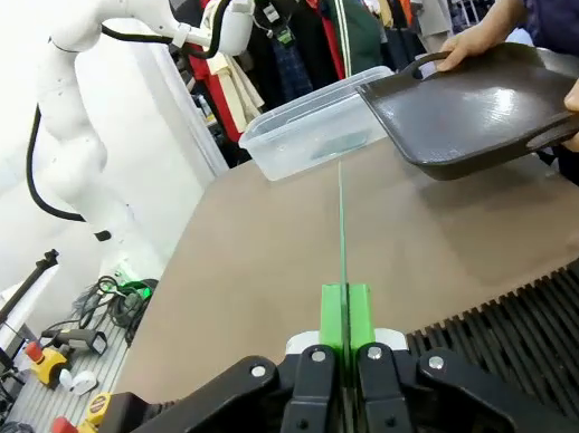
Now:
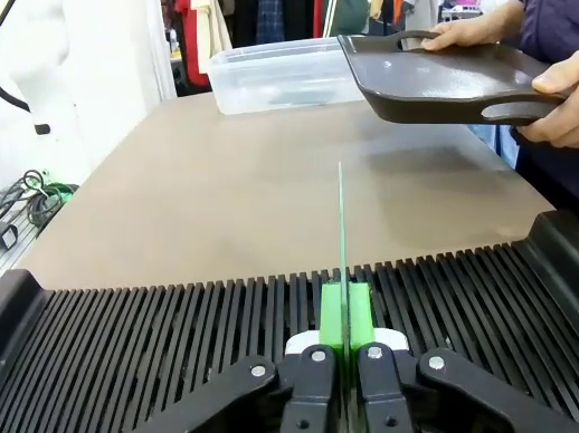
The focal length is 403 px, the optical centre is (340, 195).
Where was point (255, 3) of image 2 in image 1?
[271, 51]
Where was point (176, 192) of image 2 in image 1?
[246, 278]
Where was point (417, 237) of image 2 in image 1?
[477, 276]
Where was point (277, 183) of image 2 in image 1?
[338, 248]
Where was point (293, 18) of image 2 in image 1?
[311, 54]
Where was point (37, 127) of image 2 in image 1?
[97, 235]
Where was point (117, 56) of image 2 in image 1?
[155, 138]
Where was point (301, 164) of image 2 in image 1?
[356, 221]
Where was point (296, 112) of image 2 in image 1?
[339, 161]
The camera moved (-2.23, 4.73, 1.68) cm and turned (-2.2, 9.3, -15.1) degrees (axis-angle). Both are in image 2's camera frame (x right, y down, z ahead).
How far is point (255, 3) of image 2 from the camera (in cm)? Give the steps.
In image 1: (271, 51)
Lens distortion: too large to triangulate
Depth by eye: about 174.0 cm
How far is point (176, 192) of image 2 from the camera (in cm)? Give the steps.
In image 1: (246, 278)
Lens distortion: too large to triangulate
Depth by eye: about 47.0 cm
